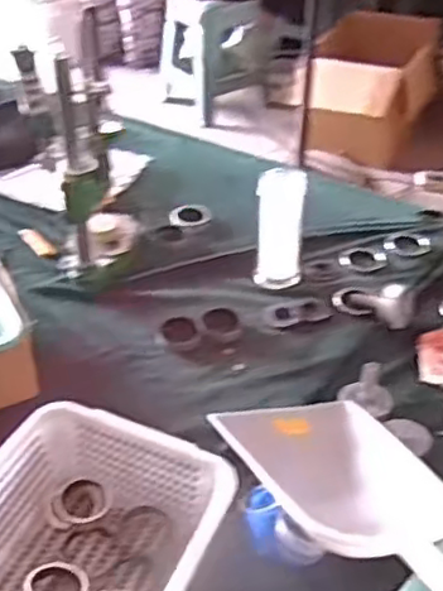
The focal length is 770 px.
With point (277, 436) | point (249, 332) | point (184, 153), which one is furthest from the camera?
point (184, 153)

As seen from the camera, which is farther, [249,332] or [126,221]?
[126,221]

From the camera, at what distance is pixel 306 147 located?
102.06 inches

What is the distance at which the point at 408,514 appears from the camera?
2.726ft

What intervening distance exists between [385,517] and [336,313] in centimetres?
41.3

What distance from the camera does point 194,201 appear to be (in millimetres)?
1421

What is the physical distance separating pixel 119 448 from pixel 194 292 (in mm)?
397

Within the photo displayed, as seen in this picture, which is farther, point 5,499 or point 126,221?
point 126,221

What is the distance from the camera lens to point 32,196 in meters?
1.421

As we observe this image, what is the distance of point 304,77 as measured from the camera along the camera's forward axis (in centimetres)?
246.0

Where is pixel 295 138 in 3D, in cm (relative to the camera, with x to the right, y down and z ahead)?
(25.3, -54.1, 273.4)

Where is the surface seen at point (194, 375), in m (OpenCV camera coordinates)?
(-0.039, 0.116, 1.102)

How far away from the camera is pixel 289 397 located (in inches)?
43.19

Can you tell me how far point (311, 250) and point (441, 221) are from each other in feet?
0.734

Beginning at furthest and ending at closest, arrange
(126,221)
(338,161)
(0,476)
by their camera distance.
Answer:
(338,161) → (126,221) → (0,476)

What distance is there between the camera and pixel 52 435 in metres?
0.891

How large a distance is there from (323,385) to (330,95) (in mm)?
1567

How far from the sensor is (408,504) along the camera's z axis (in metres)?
0.848

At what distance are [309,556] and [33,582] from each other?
30.5 cm

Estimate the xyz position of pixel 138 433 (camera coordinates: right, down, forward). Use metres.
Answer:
(-0.097, 0.161, 0.877)

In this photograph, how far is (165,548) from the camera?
85.9cm

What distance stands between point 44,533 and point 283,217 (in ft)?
1.920

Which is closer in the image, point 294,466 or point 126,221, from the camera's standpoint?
point 294,466
